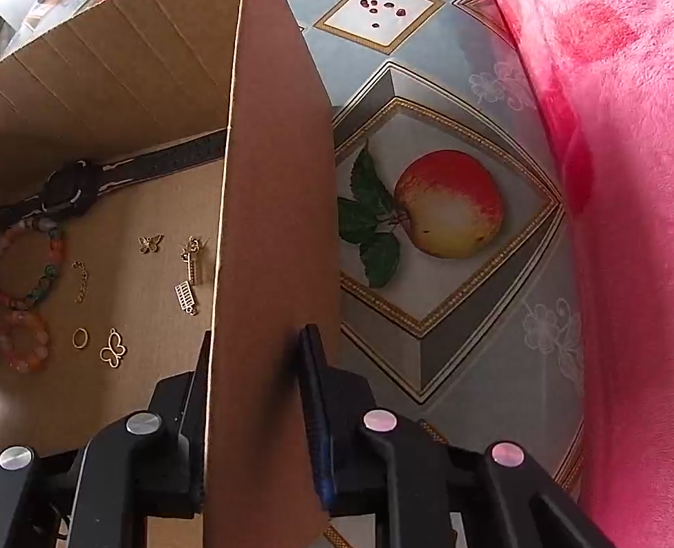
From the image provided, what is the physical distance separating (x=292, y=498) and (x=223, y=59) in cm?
20.0

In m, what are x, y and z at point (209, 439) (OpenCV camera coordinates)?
(-0.023, 0.032, 0.073)

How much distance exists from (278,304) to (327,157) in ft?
0.367

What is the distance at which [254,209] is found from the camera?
0.345 feet

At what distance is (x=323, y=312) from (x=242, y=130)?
79 mm

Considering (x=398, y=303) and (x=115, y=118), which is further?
(x=115, y=118)

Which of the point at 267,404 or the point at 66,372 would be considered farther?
the point at 66,372

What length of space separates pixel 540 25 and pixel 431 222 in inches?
6.07

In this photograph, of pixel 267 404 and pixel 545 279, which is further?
pixel 545 279

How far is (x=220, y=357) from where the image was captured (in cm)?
8.1

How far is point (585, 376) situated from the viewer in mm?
180

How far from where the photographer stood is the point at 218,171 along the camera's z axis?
239 millimetres

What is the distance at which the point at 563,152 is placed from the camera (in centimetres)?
20.9

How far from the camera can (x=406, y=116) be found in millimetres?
223

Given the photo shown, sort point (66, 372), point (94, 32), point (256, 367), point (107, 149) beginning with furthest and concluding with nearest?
point (107, 149) > point (66, 372) > point (94, 32) > point (256, 367)

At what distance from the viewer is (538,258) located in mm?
192

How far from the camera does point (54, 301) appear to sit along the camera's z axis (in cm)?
23.8

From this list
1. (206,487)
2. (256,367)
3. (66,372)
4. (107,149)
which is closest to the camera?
(206,487)

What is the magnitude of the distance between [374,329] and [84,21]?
0.209 m

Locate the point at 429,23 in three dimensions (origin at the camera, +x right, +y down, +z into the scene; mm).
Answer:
(68, -161, 241)

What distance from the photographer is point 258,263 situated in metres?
0.104

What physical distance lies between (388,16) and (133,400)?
0.947 ft

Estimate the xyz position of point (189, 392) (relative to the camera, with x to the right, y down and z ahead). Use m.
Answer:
(-0.030, 0.025, 0.082)
